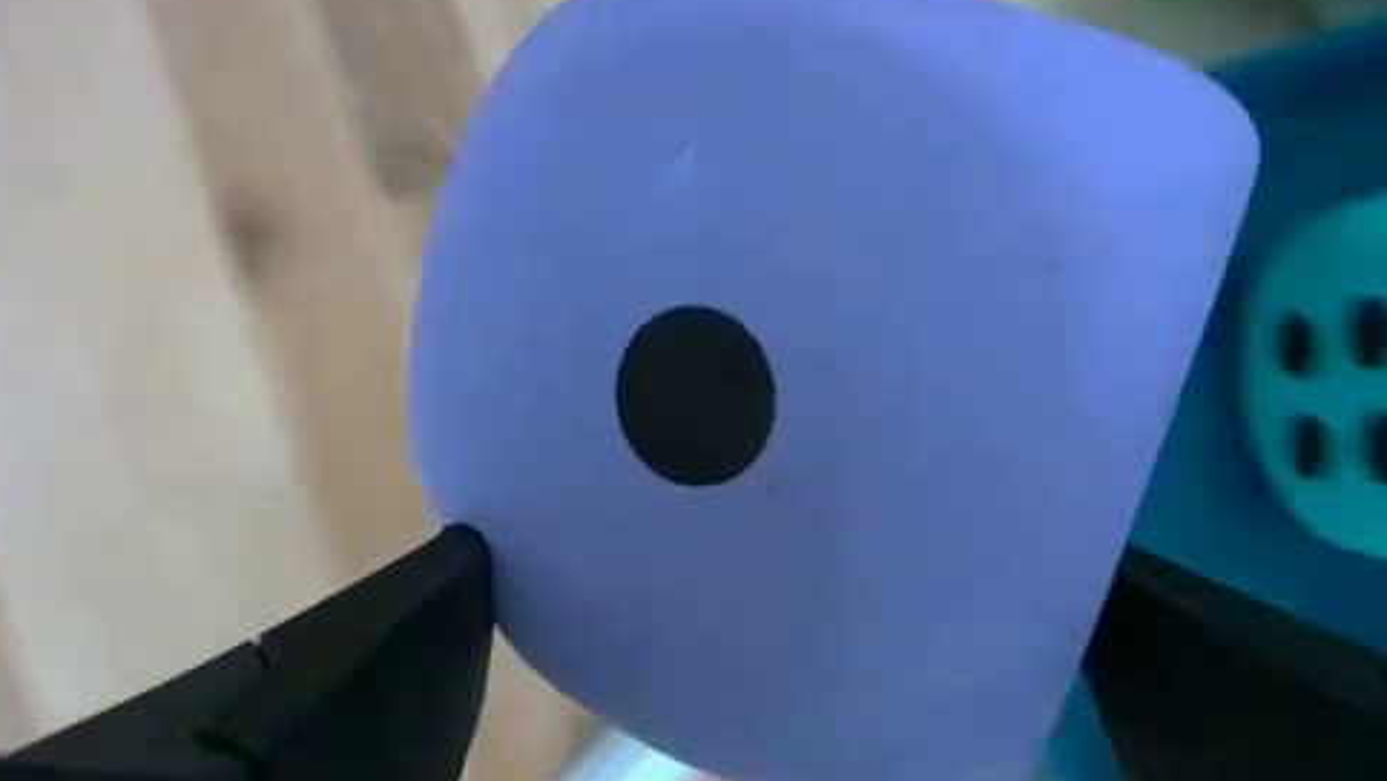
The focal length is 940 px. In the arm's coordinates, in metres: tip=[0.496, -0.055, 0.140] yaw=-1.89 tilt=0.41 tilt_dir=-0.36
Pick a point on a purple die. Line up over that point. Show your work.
Purple die: pixel (842, 213)
Spot straight below the gripper: (787, 568)
Error right in the picture ≈ 0.000 m
Error up in the picture ≈ 0.034 m
Picture right, in the arm's axes = (cos(yaw), sin(yaw)) = (cos(-1.89), sin(-1.89)) = (-0.314, -0.949)
Picture up, in the arm's axes = (-sin(yaw), cos(yaw)) = (0.949, -0.314)
Move = error right * picture right + error up * picture up = 0.000 * (-0.314, -0.949) + 0.034 * (0.949, -0.314) = (0.032, -0.011) m
Target = tip + move = (0.496, -0.055) + (0.032, -0.011) = (0.528, -0.066) m
Length of the move = sqrt(0.032^2 + (-0.011)^2) = 0.034 m
Lined up before moving (within 0.02 m)? 0.034 >= 0.02, so no
